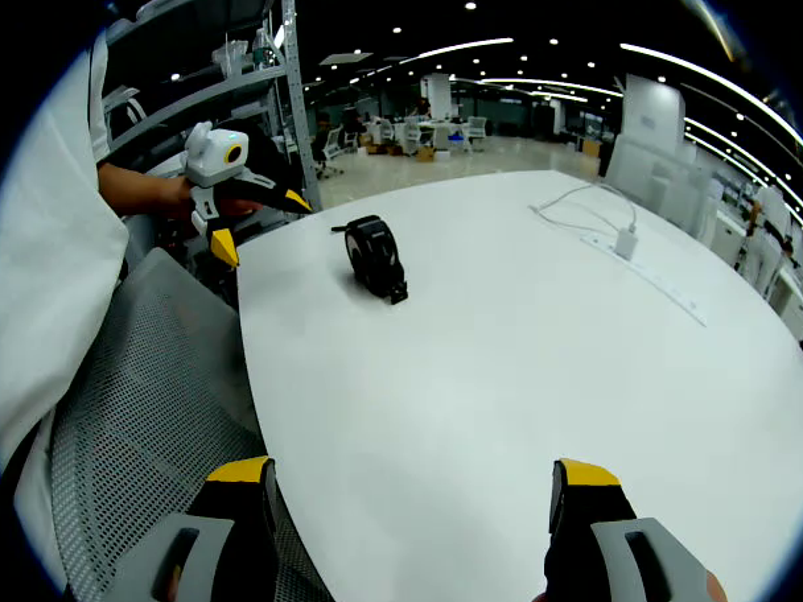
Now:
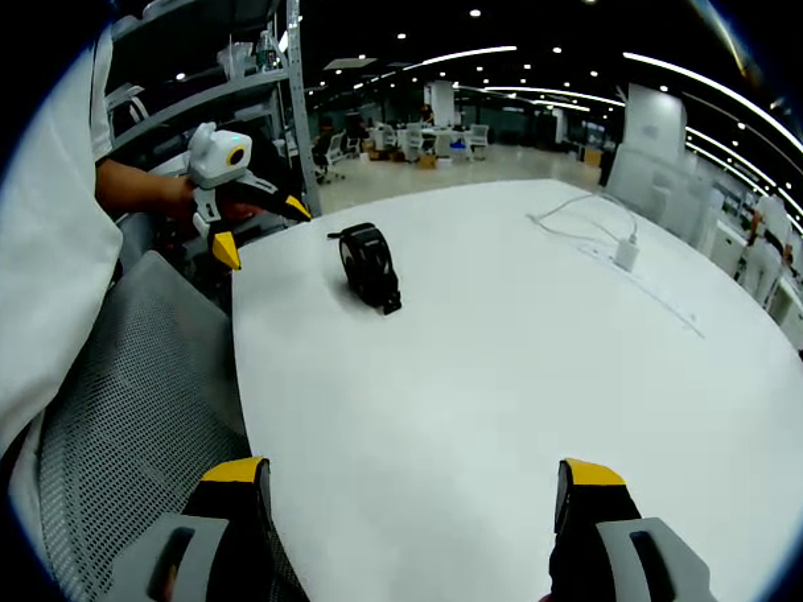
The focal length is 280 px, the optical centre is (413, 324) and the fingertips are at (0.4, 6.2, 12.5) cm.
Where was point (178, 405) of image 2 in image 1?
[190, 399]
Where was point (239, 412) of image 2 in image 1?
[251, 404]
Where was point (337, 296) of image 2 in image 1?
[344, 287]
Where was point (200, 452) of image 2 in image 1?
[212, 445]
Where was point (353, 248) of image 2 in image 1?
[359, 240]
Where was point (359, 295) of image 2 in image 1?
[366, 285]
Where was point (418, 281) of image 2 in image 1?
[423, 272]
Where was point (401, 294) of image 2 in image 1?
[407, 284]
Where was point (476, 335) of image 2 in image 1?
[481, 324]
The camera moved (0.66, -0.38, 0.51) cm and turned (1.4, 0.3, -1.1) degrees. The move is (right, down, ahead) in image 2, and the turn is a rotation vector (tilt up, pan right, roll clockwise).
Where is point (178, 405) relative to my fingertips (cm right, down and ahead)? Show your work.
In image 1: (190, 399)
Lens distortion: too large to triangulate
Estimated depth ≈ 17.5 cm
Right of the camera ≈ -20.6 cm
Down from the camera ≈ 7.2 cm
Offset = (right, down, depth) − fingertips = (-20.6, 7.2, 17.5) − (0.4, 6.2, 12.5) = (-21.0, 1.0, 5.0) cm
Is that point where the fingertips would close? no
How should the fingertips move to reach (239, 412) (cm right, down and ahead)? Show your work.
In image 1: (251, 404)
Lens distortion: too large to triangulate
Estimated depth ≈ 26.0 cm
Right of the camera ≈ -19.4 cm
Down from the camera ≈ 9.9 cm
Offset = (right, down, depth) − fingertips = (-19.4, 9.9, 26.0) − (0.4, 6.2, 12.5) = (-19.8, 3.7, 13.5) cm
Is that point where the fingertips would close? no
